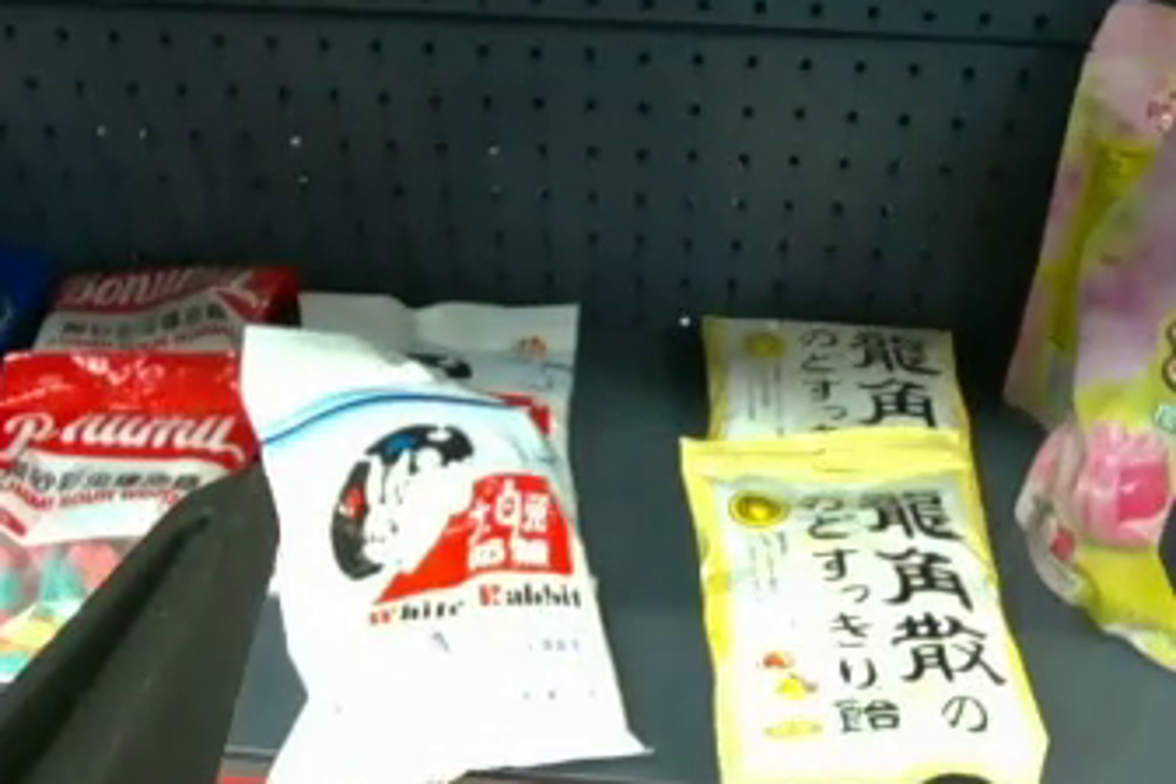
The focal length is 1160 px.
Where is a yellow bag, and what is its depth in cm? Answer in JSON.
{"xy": [873, 691], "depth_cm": 44.7}
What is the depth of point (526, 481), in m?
0.463
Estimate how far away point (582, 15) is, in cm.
50.0
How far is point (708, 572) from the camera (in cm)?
49.4
